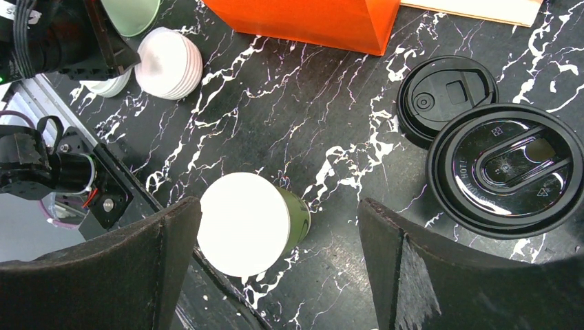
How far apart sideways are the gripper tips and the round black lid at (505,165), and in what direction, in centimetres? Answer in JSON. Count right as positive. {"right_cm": 14.0}
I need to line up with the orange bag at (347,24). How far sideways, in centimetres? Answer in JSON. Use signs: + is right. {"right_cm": 6.4}
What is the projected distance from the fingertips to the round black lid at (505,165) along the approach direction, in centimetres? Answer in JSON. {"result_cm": 3.4}
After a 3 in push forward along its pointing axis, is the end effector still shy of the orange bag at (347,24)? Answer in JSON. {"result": true}
